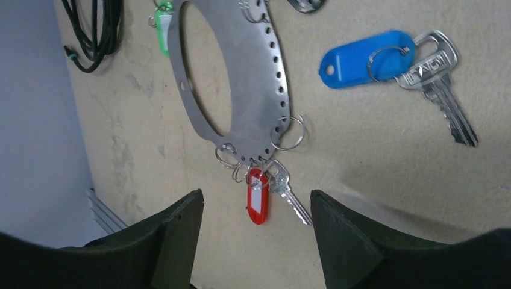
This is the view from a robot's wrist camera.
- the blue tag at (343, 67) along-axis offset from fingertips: 4.4 cm
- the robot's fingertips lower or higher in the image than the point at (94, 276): higher
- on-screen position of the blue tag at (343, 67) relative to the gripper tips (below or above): above
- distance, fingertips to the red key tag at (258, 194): 6.0 cm
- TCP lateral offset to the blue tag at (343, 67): right 4.6 cm
